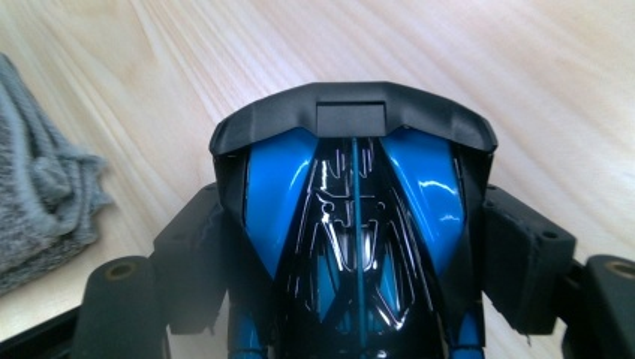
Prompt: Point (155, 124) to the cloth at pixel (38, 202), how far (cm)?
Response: 6.0

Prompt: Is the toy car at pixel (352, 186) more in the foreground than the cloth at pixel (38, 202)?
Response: Yes

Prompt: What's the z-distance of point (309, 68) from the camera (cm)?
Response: 16.7

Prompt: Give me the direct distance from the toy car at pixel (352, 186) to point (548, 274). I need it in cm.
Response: 4.3

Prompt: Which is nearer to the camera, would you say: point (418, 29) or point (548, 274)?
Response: point (548, 274)

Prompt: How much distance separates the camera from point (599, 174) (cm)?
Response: 14.0

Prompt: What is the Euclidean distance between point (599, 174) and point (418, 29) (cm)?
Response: 10.9

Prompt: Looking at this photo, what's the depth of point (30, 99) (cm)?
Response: 14.5

